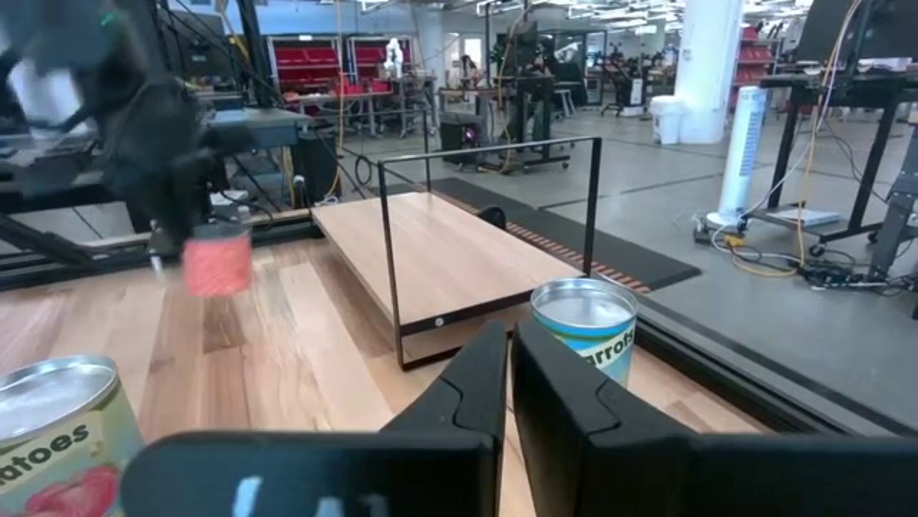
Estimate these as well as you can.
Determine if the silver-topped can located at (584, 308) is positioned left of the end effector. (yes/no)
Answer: no
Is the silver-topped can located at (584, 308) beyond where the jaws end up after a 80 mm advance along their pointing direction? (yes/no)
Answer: yes
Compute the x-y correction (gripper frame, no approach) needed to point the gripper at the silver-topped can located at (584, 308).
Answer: right by 67 mm / down by 78 mm
